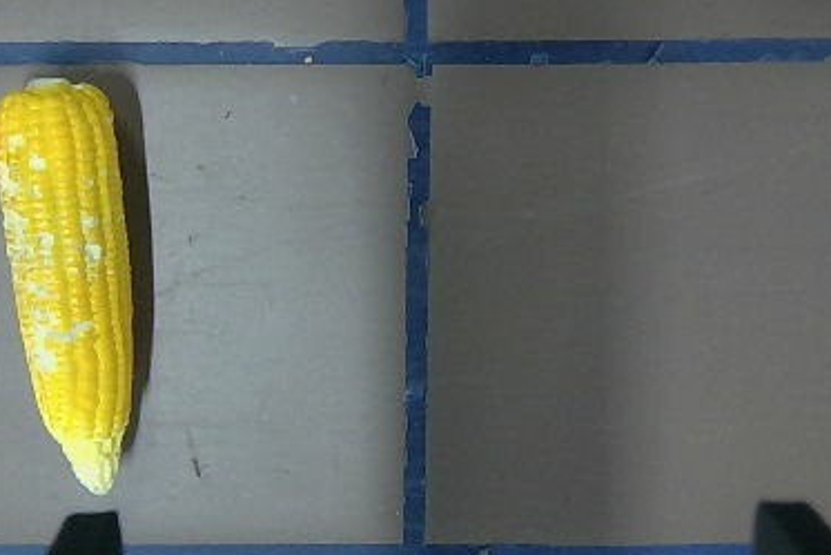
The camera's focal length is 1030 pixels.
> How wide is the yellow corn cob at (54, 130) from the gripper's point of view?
4.6 centimetres
